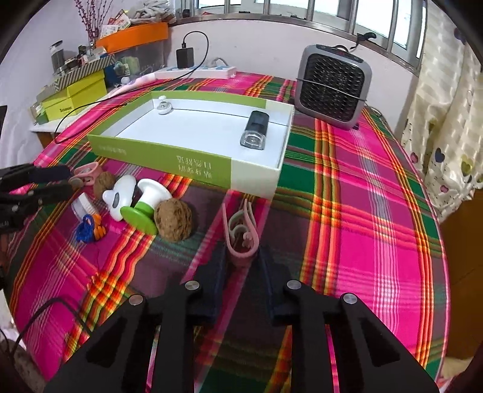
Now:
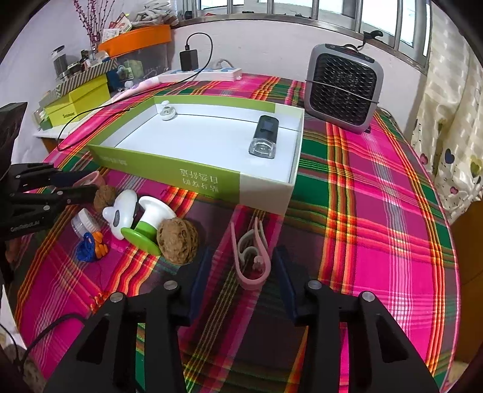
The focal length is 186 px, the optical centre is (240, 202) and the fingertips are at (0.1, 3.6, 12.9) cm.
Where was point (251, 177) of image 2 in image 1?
[241, 162]
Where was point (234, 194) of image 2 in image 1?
[225, 179]
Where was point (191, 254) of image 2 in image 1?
[185, 231]
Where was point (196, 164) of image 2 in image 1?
[191, 151]
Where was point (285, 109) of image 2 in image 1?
[275, 105]
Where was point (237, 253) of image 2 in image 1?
[228, 230]
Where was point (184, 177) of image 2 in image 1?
[180, 163]
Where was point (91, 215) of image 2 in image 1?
[90, 199]
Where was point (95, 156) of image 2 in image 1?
[94, 146]
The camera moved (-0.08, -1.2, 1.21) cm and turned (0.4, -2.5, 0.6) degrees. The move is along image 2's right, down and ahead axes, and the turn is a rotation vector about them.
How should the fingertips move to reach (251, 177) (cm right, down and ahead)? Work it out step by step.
Match in image 1: (241, 162)
Lens distortion: small
With the camera's turn undone = (241, 162) rotated by (-0.4, 2.5, -0.6) degrees = (249, 163)
Parallax in y = 163 - 177 = -14 px
Pixels from centre = 163 - 202 = -39 px
Depth = (focal length × move down - pixels from centre × move ahead) / parallax = (186 × (-1.2) - (-39) × 1.21) / (-14) = (-223.2 - (-47.19)) / (-14) = -176.01 / (-14) = 12.6 cm
Right of the camera = (x - centre x) × depth / focal length = (251 - 240) × 12.6 / 186 = 0.7 cm
Down from the camera = (y - centre y) × depth / focal length = (177 - 202) × 12.6 / 186 = -1.7 cm
From the fingertips = (right, down, depth) - fingertips = (0.7, -1.7, 12.6) - (0.1, 3.6, 12.9) = (0.6, -5.3, -0.3) cm
Would the fingertips close on that exact spot? no
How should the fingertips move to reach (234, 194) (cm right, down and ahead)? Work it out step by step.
Match in image 1: (225, 179)
Lens distortion: small
With the camera's turn undone = (225, 179) rotated by (-0.4, 2.5, -0.6) degrees = (233, 180)
Parallax in y = 180 - 194 = -14 px
Pixels from centre = 180 - 202 = -22 px
Depth = (focal length × move down - pixels from centre × move ahead) / parallax = (186 × (-1.2) - (-22) × 1.21) / (-14) = (-223.2 - (-26.62)) / (-14) = -196.58 / (-14) = 14.0 cm
Right of the camera = (x - centre x) × depth / focal length = (234 - 240) × 14.0 / 186 = -0.5 cm
Down from the camera = (y - centre y) × depth / focal length = (194 - 202) × 14.0 / 186 = -0.6 cm
From the fingertips = (right, down, depth) - fingertips = (-0.5, -0.6, 14.0) - (0.1, 3.6, 12.9) = (-0.6, -4.2, 1.1) cm
Would the fingertips close on that exact spot? no
